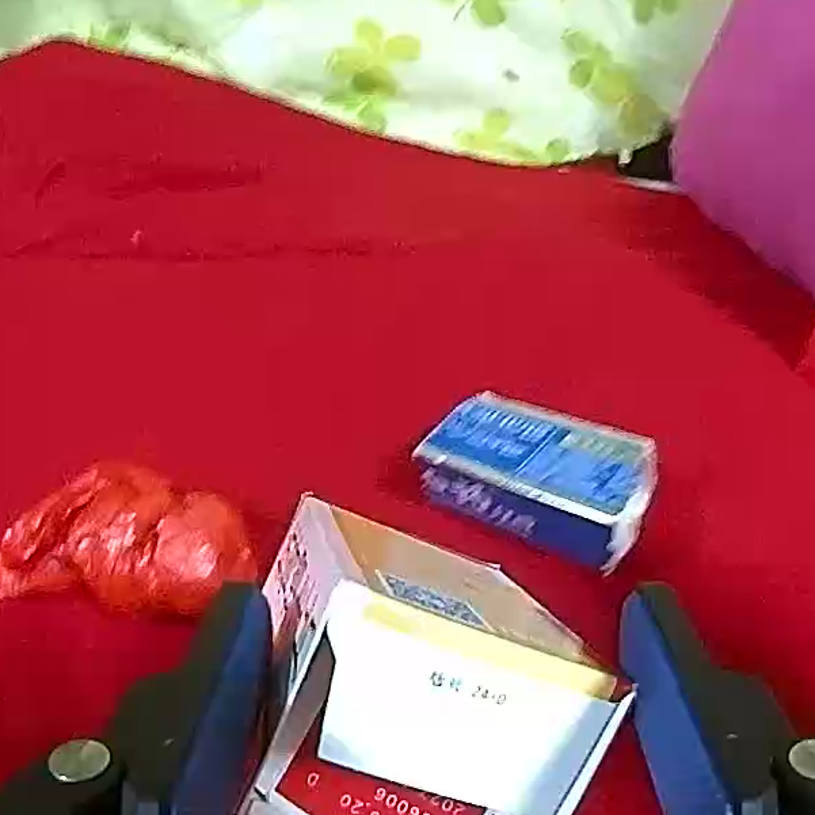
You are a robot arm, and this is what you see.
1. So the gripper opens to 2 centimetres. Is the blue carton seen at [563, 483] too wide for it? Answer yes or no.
Yes.
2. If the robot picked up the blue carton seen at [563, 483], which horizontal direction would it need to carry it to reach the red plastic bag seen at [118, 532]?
left
